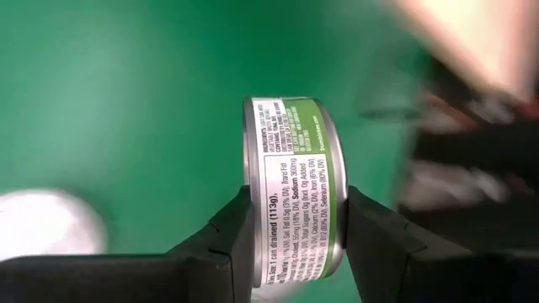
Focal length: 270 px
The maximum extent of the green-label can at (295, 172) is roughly 6.9 centimetres.
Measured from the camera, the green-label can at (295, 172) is 9.0 centimetres away.
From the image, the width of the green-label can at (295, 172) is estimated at 3.2 centimetres.
